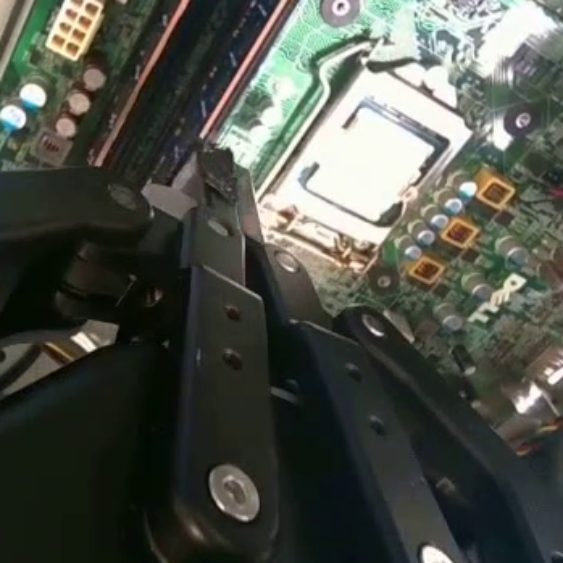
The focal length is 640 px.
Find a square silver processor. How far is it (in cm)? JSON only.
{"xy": [389, 136], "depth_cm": 20.7}
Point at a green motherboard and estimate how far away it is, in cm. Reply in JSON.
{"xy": [507, 260], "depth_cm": 23.8}
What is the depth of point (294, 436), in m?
0.085
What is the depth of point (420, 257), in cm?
23.2
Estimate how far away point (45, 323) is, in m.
0.104
